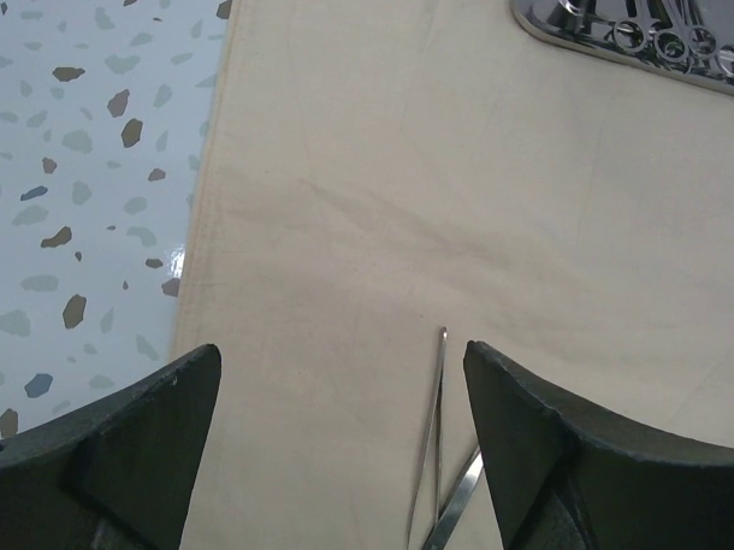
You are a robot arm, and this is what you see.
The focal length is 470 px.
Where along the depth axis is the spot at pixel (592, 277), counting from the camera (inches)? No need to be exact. 12 in.
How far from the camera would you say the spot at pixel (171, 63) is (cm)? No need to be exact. 32 cm.
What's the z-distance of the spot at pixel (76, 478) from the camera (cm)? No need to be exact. 7 cm.
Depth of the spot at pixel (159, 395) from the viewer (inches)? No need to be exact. 4 in.
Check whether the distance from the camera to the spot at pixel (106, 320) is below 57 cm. Yes.
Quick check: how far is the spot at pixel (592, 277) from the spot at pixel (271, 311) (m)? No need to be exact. 0.21 m.
